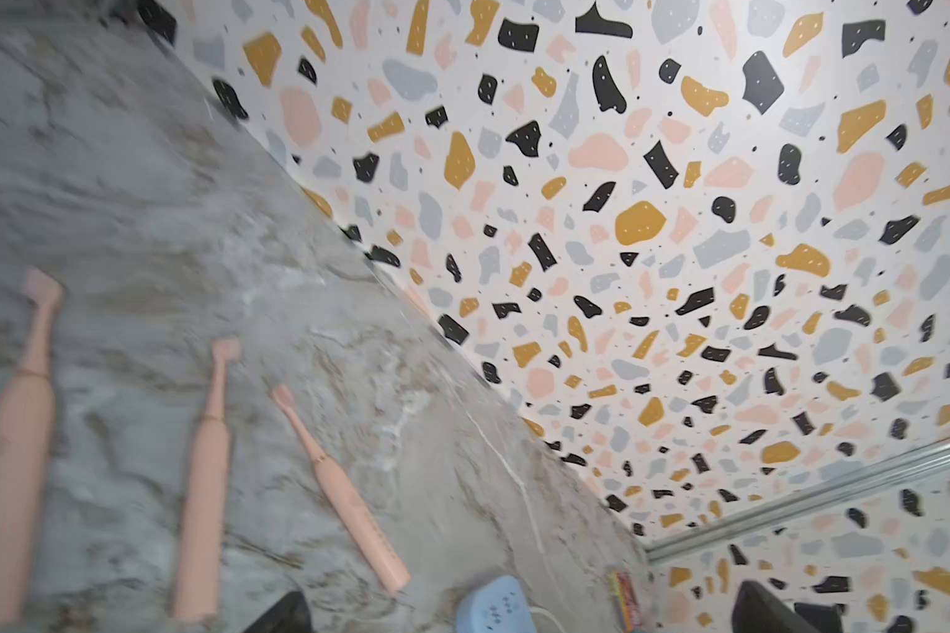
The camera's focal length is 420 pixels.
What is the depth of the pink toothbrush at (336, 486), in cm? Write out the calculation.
True size ≈ 21.0 cm
Endpoints: (273, 389), (402, 587)
Size in pixels = √((402 − 273)² + (587 − 389)²) = 236 px
Distance from the camera = focal length × true size ÷ size in pixels = 420 × 21.0 ÷ 236 = 37.4 cm
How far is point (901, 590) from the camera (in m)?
0.669
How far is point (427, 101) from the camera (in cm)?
51.2
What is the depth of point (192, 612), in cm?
26.7
